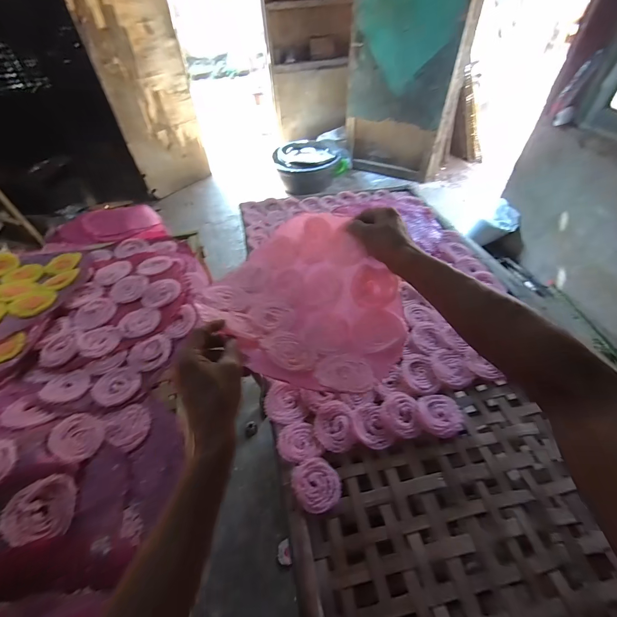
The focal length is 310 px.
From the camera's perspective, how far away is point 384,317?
1.555 feet

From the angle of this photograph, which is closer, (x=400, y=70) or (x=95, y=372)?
(x=95, y=372)

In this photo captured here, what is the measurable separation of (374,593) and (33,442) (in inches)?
19.82

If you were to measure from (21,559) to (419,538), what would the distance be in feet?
1.614

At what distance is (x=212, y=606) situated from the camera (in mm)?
1089

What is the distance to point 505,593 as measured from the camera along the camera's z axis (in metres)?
0.390

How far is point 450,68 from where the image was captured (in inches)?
84.25

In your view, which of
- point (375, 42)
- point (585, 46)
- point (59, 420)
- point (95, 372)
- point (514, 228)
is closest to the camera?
point (59, 420)

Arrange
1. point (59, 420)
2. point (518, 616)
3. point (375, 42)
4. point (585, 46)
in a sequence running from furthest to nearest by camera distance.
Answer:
point (375, 42) → point (585, 46) → point (59, 420) → point (518, 616)

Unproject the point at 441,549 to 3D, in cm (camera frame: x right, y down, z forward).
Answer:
(18.0, 32.6, 42.0)

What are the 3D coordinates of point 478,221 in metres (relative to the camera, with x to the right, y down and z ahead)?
(1.132, -0.578, 2.074)

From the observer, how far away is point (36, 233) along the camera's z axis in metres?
2.071

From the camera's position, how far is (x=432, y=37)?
2063 mm

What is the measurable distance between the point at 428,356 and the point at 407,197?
58.7cm

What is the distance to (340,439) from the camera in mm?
513

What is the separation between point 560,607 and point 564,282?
6.015ft

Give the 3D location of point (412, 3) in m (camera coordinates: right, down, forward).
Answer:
(0.663, -1.939, 1.977)

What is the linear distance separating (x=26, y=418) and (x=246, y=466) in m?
1.011

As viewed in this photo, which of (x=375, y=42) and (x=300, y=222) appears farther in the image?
(x=375, y=42)

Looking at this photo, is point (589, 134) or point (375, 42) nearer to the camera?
point (589, 134)

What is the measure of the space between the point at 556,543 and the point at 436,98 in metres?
2.705

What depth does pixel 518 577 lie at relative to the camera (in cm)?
39.5

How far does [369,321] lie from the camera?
1.566ft
